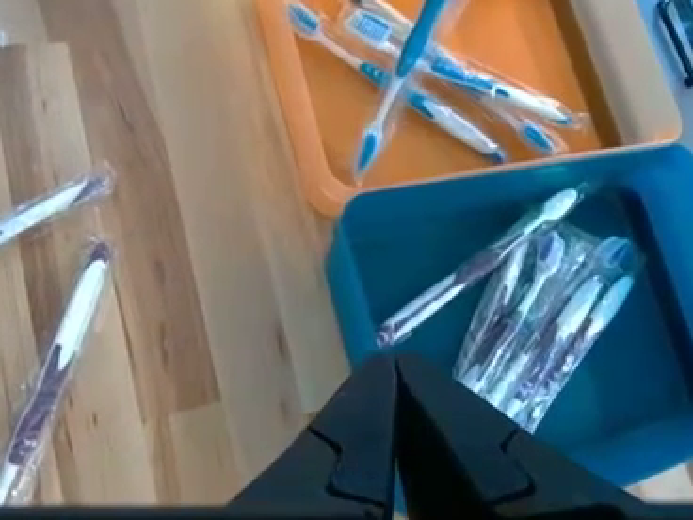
Operator: What's the depth to pixel <336, 206>?
Robot: 348 millimeters
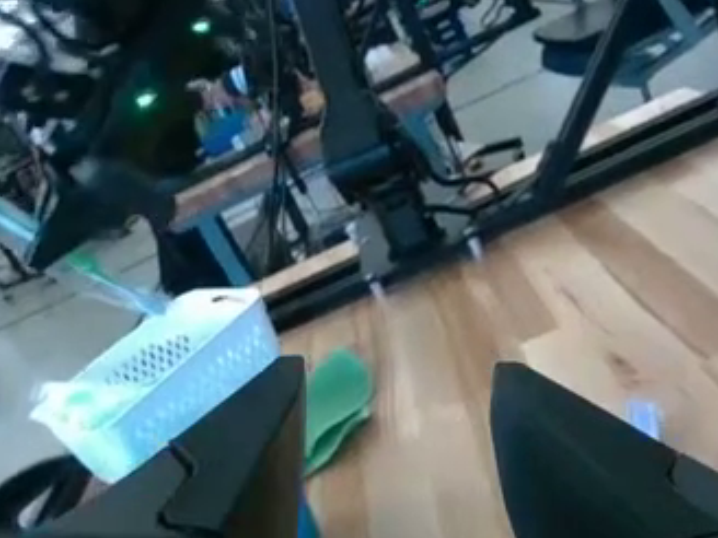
Operator: What's the depth to pixel <147, 501>?
Robot: 63 millimeters
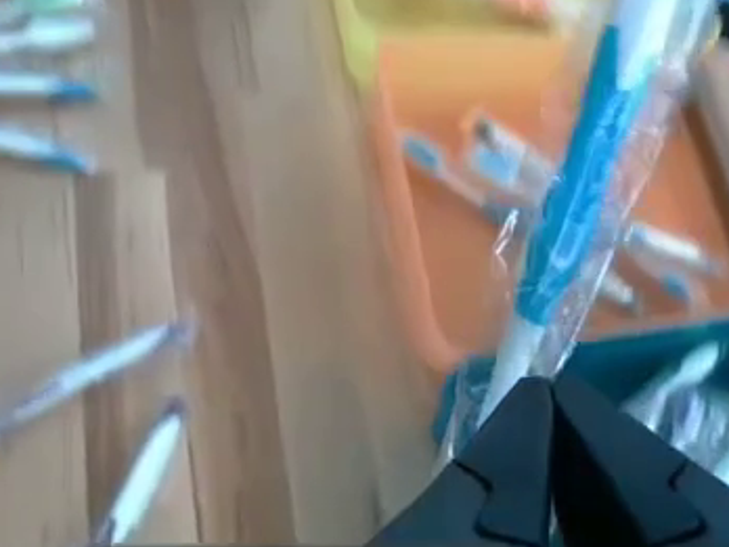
Operator: What's the depth to pixel <288, 522>?
Robot: 336 millimeters
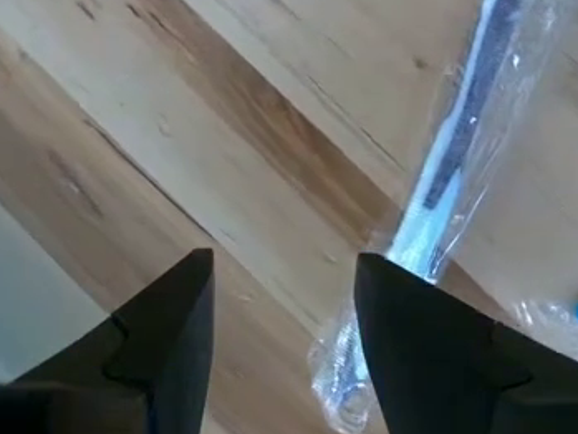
Operator: What's the depth to pixel <19, 83>?
Robot: 155 millimeters
